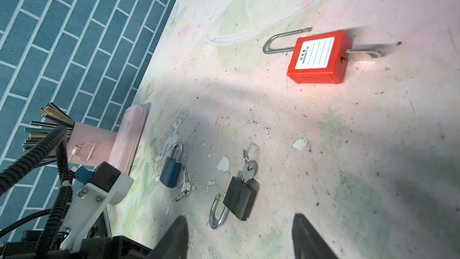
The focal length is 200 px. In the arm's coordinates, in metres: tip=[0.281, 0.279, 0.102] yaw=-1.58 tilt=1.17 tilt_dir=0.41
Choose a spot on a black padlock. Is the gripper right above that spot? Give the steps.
Black padlock: at (240, 195)
Spot straight below the gripper: (316, 228)
Offset right in the picture ≈ -0.065 m
Offset up in the picture ≈ 0.027 m
Picture right, in the arm's axes = (cos(yaw), sin(yaw)) = (cos(-1.58), sin(-1.58)) = (-0.009, -1.000)
Picture up, in the arm's axes = (-sin(yaw), cos(yaw)) = (1.000, -0.009)
Move = offset right × picture right + offset up × picture up = -0.065 × (-0.009, -1.000) + 0.027 × (1.000, -0.009) = (0.028, 0.065) m
Goal = tip + move = (0.281, 0.279) + (0.028, 0.065) = (0.309, 0.344) m
Length of the move = √(0.028² + 0.065²) = 0.071 m
Lined up (within 0.02 m)? 0.071 ≥ 0.02, so no
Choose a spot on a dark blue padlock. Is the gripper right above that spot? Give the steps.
Dark blue padlock: at (170, 171)
Spot straight below the gripper: (316, 228)
Offset right in the picture ≈ -0.204 m
Offset up in the picture ≈ 0.073 m
Picture right, in the arm's axes = (cos(yaw), sin(yaw)) = (cos(-1.58), sin(-1.58)) = (-0.009, -1.000)
Picture up, in the arm's axes = (-sin(yaw), cos(yaw)) = (1.000, -0.009)
Move = offset right × picture right + offset up × picture up = -0.204 × (-0.009, -1.000) + 0.073 × (1.000, -0.009) = (0.075, 0.203) m
Goal = tip + move = (0.281, 0.279) + (0.075, 0.203) = (0.356, 0.482) m
Length of the move = √(0.075² + 0.203²) = 0.216 m
Lined up (within 0.02 m)? 0.216 ≥ 0.02, so no
